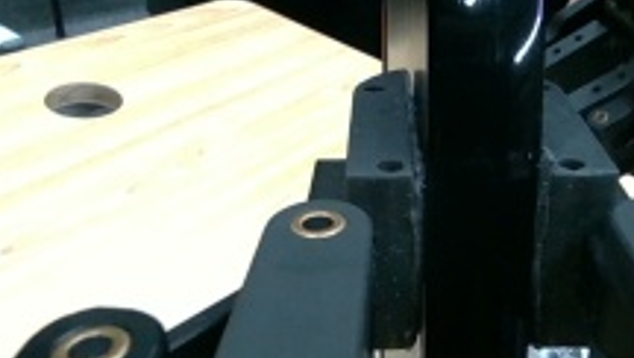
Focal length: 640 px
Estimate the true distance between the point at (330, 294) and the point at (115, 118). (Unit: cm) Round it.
I get 42 cm.
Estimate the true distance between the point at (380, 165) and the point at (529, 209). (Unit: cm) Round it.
I get 2 cm.
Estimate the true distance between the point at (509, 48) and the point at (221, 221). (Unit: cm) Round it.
I get 32 cm.
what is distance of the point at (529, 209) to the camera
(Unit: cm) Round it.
About 8 cm from the camera.
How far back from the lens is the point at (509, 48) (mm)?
74 mm, roughly.
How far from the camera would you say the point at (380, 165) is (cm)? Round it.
Roughly 8 cm from the viewpoint.
